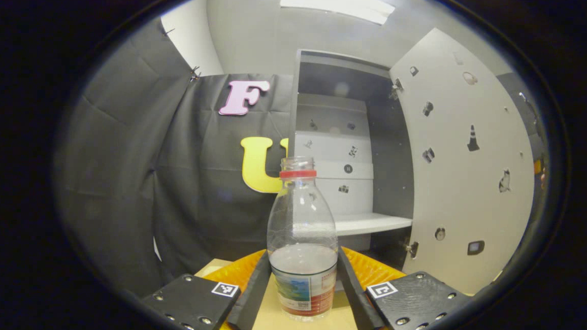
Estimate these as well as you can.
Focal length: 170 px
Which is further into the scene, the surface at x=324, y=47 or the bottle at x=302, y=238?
From the camera's viewpoint, the farther of the surface at x=324, y=47 and the bottle at x=302, y=238 is the surface at x=324, y=47.
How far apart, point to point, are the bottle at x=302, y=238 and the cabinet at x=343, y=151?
The 3D distance between the bottle at x=302, y=238 and the cabinet at x=343, y=151 comes to 60.8 cm.
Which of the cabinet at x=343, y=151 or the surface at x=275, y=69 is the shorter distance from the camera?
Between the cabinet at x=343, y=151 and the surface at x=275, y=69, the one more in the foreground is the cabinet at x=343, y=151.
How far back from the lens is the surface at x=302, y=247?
The camera sees the surface at x=302, y=247 at a depth of 10.3 cm.
